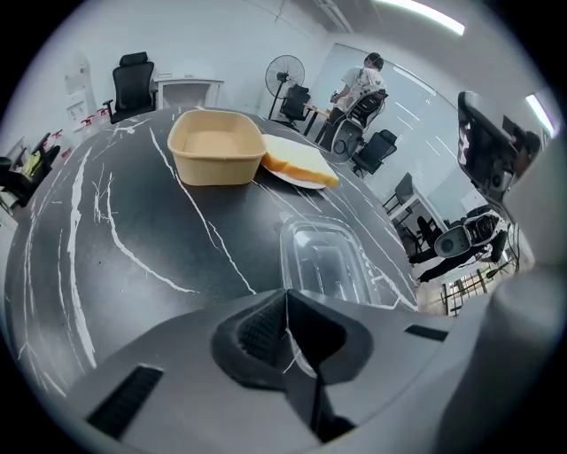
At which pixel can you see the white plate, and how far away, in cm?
286,178, 18.5 centimetres
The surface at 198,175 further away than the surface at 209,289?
Yes
